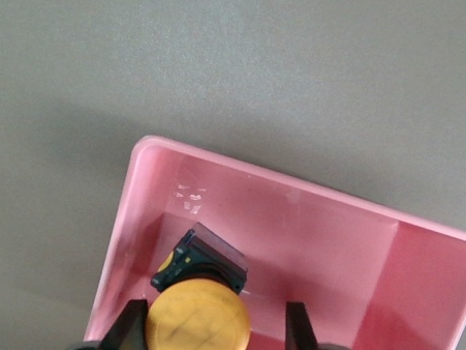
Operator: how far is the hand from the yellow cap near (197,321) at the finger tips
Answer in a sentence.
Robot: Distance from the claw tips to the yellow cap near (197,321) is estimated at 0.7in.
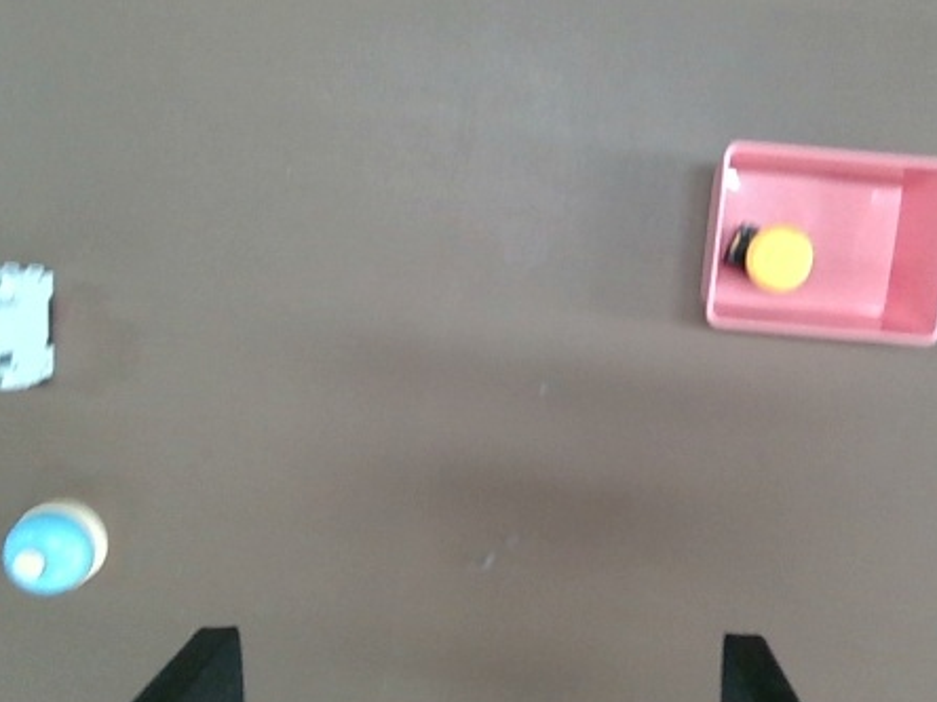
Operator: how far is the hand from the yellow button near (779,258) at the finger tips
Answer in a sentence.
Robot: Distance from the claw tips to the yellow button near (779,258) is estimated at 14.5in.
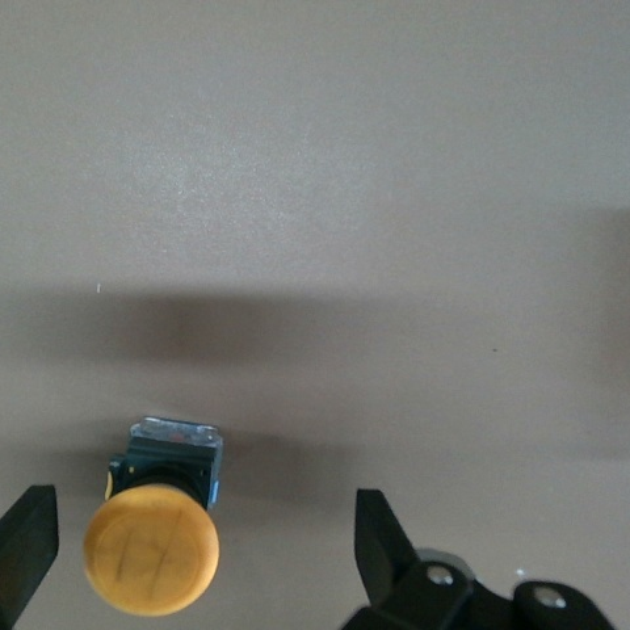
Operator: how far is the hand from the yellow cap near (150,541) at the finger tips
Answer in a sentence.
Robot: Distance from the claw tips to the yellow cap near (150,541) is estimated at 1.1in.
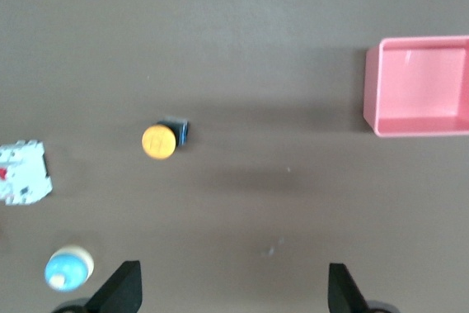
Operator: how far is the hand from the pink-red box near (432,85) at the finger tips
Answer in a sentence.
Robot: Distance from the claw tips to the pink-red box near (432,85) is estimated at 15.2in.
